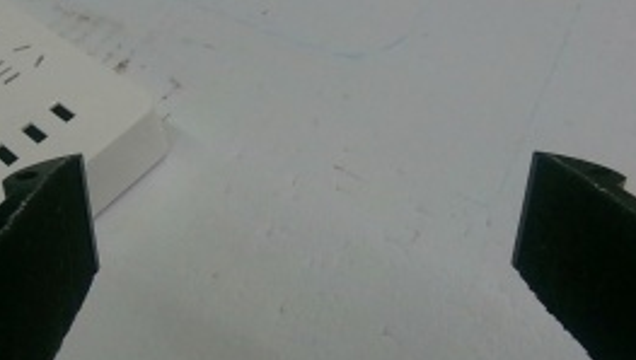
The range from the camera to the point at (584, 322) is 4 in.
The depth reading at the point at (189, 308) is 7 in.
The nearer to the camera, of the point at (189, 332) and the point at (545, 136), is the point at (189, 332).
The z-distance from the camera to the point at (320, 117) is 10 in.
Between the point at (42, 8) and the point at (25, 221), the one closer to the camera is the point at (25, 221).
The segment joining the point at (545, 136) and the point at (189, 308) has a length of 7 in.
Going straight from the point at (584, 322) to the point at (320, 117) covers 7 in.
